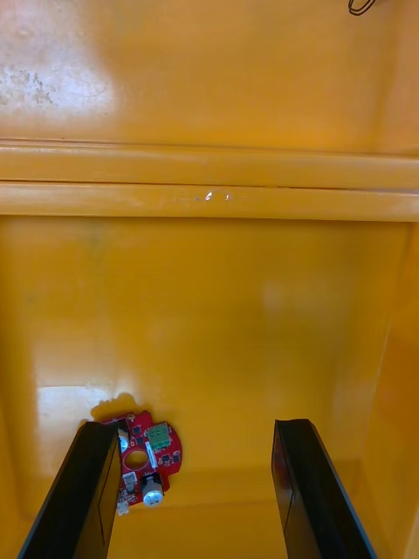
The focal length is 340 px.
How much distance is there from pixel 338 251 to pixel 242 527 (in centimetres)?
24.6

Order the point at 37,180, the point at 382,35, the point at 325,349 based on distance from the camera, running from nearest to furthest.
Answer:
the point at 37,180
the point at 382,35
the point at 325,349

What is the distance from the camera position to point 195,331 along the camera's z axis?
0.832 ft

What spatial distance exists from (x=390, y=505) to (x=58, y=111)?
1.225ft

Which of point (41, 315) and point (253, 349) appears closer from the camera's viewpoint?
point (41, 315)

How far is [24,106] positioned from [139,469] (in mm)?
275

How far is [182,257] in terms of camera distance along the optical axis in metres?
0.236

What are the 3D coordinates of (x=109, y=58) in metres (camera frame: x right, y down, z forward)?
(-0.053, -0.123, 0.197)

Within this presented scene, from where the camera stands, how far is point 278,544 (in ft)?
0.916

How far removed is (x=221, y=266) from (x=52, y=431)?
186 millimetres

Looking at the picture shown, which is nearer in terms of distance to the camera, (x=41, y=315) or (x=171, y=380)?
(x=41, y=315)

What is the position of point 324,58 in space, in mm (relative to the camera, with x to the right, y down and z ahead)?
(75, -130, 207)

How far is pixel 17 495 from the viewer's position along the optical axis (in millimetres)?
281

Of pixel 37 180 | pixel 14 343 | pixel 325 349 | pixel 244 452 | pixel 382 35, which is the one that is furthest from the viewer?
pixel 244 452

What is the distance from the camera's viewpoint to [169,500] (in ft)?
0.984

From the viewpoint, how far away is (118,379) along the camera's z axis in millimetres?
260

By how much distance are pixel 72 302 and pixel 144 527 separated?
0.677 ft

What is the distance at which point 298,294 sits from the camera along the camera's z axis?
25.2 centimetres

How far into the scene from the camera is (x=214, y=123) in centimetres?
21.3

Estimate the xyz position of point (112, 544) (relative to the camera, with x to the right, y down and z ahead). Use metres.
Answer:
(-0.073, 0.223, 0.277)

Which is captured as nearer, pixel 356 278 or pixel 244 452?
pixel 356 278

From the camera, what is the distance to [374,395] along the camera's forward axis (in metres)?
0.287

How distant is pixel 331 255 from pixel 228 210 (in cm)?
11.5
